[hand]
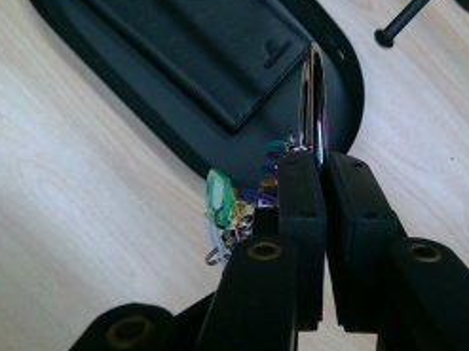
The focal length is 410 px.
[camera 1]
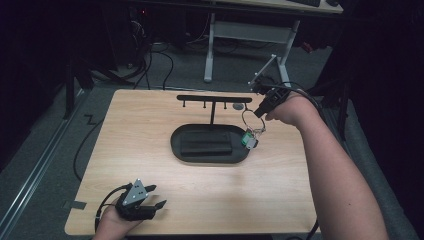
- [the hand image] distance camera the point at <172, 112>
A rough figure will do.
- 33 cm
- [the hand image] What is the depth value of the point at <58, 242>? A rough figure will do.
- 34 cm
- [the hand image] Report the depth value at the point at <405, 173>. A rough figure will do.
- 33 cm
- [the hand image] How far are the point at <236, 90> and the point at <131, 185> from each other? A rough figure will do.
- 11 cm
